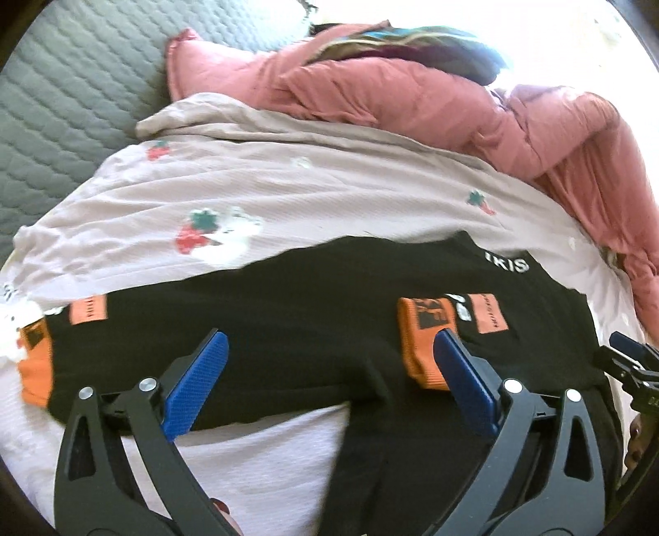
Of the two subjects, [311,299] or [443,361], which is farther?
[311,299]

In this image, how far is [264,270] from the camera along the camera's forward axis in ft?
0.72

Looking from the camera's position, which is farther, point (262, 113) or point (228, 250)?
point (262, 113)

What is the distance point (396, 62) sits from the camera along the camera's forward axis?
399 millimetres

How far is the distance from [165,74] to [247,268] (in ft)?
2.06

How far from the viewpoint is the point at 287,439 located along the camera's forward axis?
130 millimetres

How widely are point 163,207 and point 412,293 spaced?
29.8cm

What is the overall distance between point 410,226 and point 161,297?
28.7 centimetres

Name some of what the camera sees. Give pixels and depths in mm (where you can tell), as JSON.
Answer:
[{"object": "grey quilted cover", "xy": [61, 103]}, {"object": "pale sheet", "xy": [289, 181], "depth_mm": 328}, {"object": "bunched pink quilt", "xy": [453, 103], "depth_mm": 388}, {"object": "orange cuff", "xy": [37, 363]}]

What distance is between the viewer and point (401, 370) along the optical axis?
17.2 centimetres

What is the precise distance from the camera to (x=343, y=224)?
292mm

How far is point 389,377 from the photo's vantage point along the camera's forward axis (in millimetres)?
164

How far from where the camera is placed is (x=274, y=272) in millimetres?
220

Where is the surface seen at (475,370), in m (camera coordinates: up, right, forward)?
(-0.038, 0.052, 0.073)

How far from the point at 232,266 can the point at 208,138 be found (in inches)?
12.63

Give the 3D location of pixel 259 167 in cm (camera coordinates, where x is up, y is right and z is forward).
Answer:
(14.2, -10.3, 34.9)

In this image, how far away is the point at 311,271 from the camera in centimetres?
22.4
